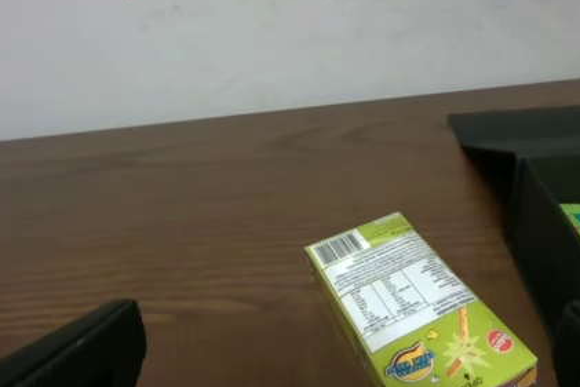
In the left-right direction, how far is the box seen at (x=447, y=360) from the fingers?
Just about 5.5 centimeters to the right.
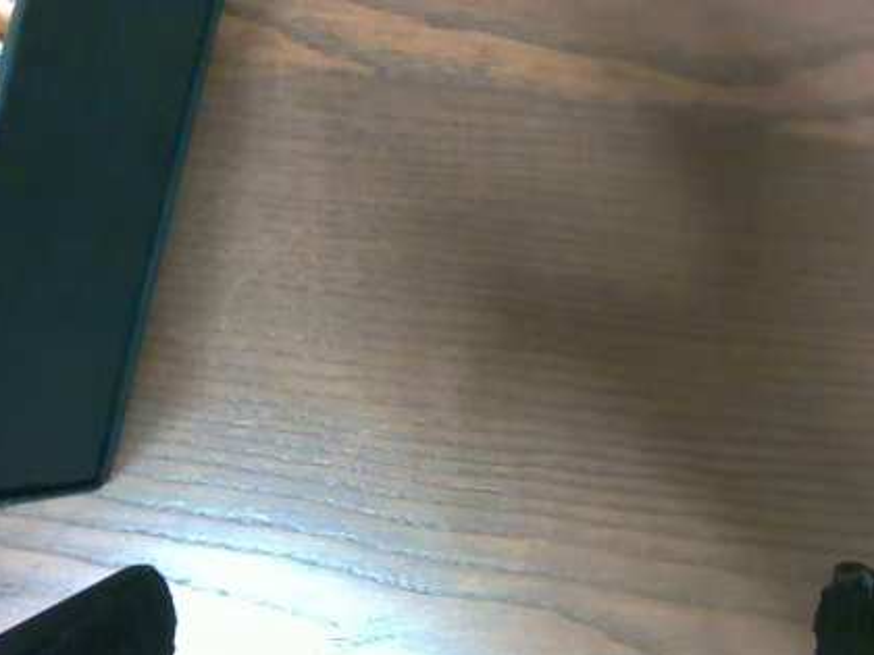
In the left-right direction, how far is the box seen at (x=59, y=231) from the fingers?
Just about 10.9 centimeters to the left.
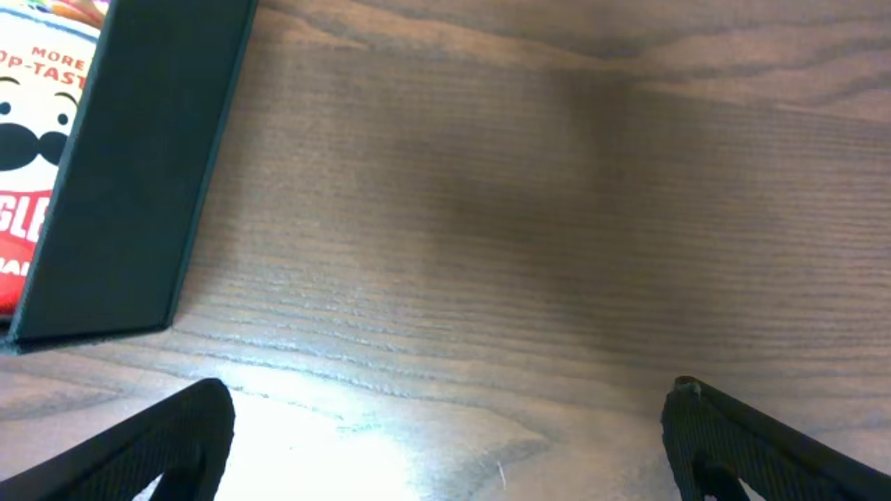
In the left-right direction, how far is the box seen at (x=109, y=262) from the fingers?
Just about 11.4 centimeters to the left.
